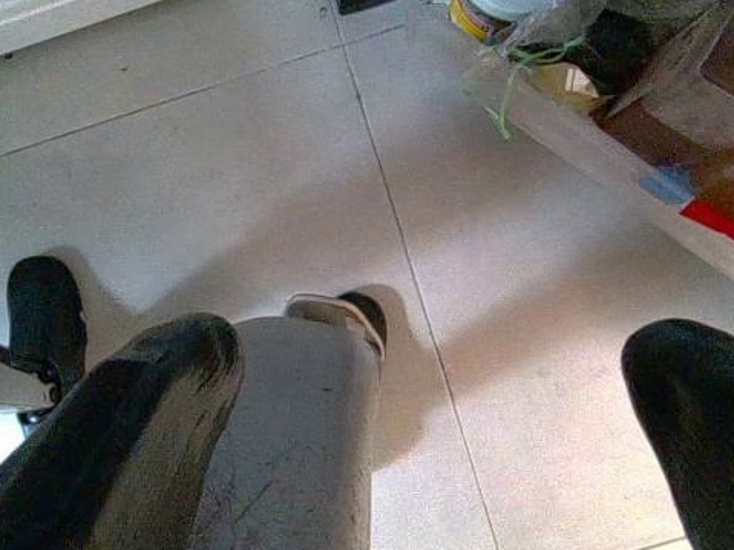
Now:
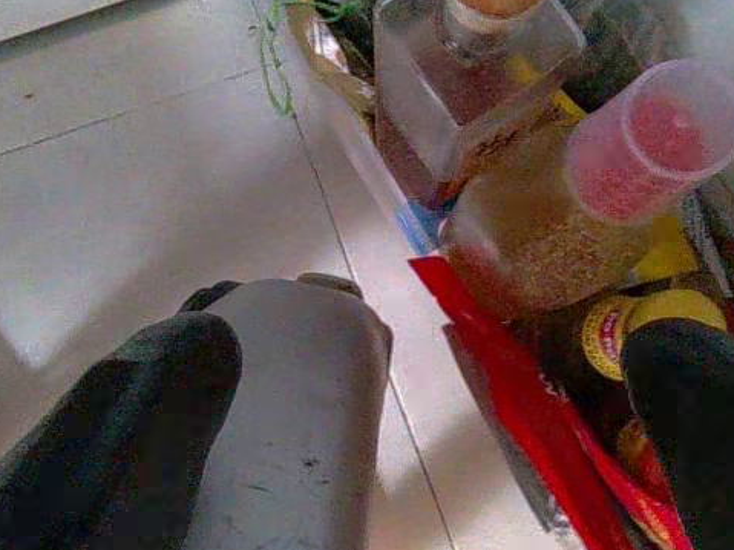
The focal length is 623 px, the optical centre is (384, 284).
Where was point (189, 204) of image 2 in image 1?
[260, 175]
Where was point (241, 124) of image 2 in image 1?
[309, 104]
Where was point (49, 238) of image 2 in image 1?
[140, 199]
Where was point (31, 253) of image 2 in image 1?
[125, 212]
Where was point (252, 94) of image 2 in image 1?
[319, 76]
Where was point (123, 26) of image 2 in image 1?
[206, 7]
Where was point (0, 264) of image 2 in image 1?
[100, 220]
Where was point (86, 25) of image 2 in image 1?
[173, 5]
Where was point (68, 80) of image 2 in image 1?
[156, 56]
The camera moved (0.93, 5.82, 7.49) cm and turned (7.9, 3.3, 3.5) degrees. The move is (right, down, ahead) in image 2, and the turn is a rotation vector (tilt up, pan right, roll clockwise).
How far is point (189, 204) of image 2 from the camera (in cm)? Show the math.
Same point in image 1: (260, 175)
Lens distortion: small
Corrected for the turn = (260, 175) rotated by (-7.9, -3.3, -3.5) degrees = (220, 270)
Parallax in y = 270 - 204 = 66 px
Pixels from centre = 270 - 284 = -14 px
Depth = (focal length * move down - pixels from centre * move ahead) / parallax = (623 * 5.82 - (-14) * 7.49) / 66 = (3625.86 - (-104.86)) / 66 = 3730.72 / 66 = 56.5 cm
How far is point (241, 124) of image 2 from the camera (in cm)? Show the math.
Same point in image 1: (309, 104)
Lens distortion: small
Corrected for the turn = (309, 104) rotated by (-7.9, -3.3, -3.5) degrees = (267, 199)
Parallax in y = 199 - 124 = 75 px
Pixels from centre = 199 - 284 = -85 px
Depth = (focal length * move down - pixels from centre * move ahead) / parallax = (623 * 5.82 - (-85) * 7.49) / 75 = (3625.86 - (-636.65)) / 75 = 4262.51 / 75 = 56.8 cm
